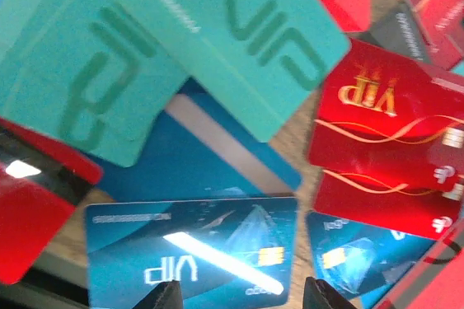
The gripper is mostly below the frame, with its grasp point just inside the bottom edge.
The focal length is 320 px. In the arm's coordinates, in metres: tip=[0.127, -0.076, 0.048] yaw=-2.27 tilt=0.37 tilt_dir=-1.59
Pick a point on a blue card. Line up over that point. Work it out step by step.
Blue card: at (226, 248)
Spot straight below the gripper: (213, 245)
Gap right in the image ≈ 0.006 m
Gap up in the image ≈ -0.002 m
Image right, in the arm's axes = (cos(yaw), sin(yaw)) = (cos(-2.27), sin(-2.27)) = (-0.644, -0.765)
Image up, in the arm's axes = (-sin(yaw), cos(yaw)) = (0.765, -0.644)
Move = gap right × image right + gap up × image up = 0.006 × (-0.644, -0.765) + (-0.002) × (0.765, -0.644) = (-0.005, -0.003) m
New position = tip + move = (0.127, -0.076) + (-0.005, -0.003) = (0.122, -0.079) m
Distance to move = √((-0.005)² + (-0.003)²) = 0.006 m
Lined up before moving (within 0.02 m)? 0.006 < 0.02, so yes
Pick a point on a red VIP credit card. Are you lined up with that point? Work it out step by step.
Red VIP credit card: at (392, 109)
Spot straight below the gripper: (213, 245)
Gap right in the image ≈ 0.082 m
Gap up in the image ≈ 0.055 m
Image right, in the arm's axes = (cos(yaw), sin(yaw)) = (cos(-2.27), sin(-2.27)) = (-0.644, -0.765)
Image up, in the arm's axes = (-sin(yaw), cos(yaw)) = (0.765, -0.644)
Move = gap right × image right + gap up × image up = 0.082 × (-0.644, -0.765) + 0.055 × (0.765, -0.644) = (-0.011, -0.098) m
New position = tip + move = (0.127, -0.076) + (-0.011, -0.098) = (0.116, -0.174) m
Distance to move = √((-0.011)² + (-0.098)²) = 0.099 m
Lined up (within 0.02 m)? 0.099 ≥ 0.02, so no
